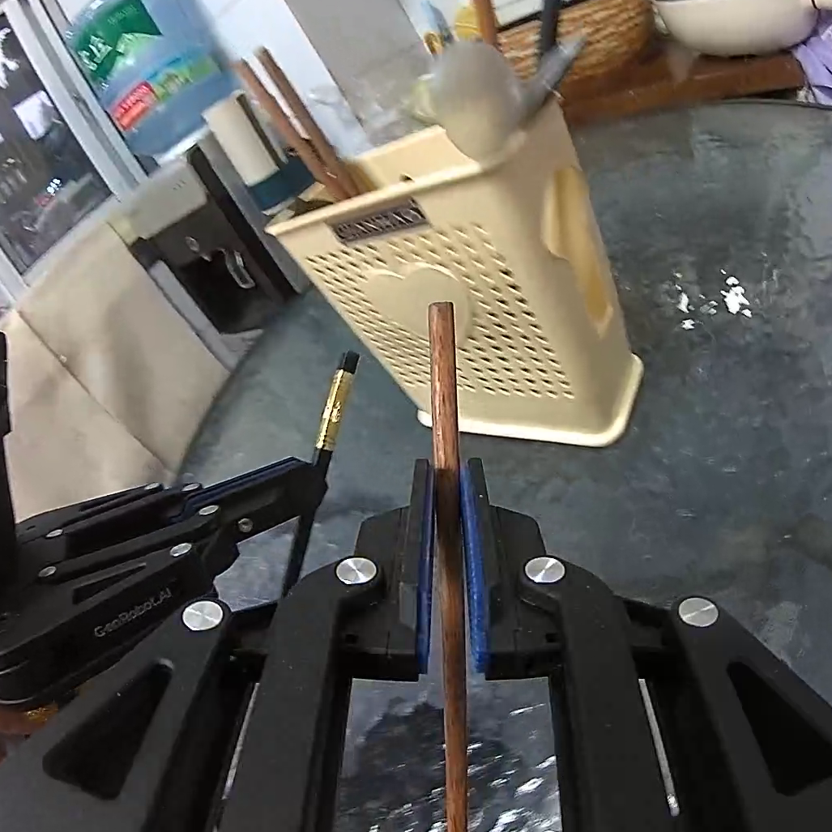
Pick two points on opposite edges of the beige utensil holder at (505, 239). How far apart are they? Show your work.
Actual span ≈ 16.9 cm
Opposite edges: (406, 137), (497, 435)
Span in the image = sqrt((497 - 406)^2 + (435 - 137)^2) = 312 px
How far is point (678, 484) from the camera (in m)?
0.203
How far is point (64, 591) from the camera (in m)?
0.090
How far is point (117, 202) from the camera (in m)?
0.966
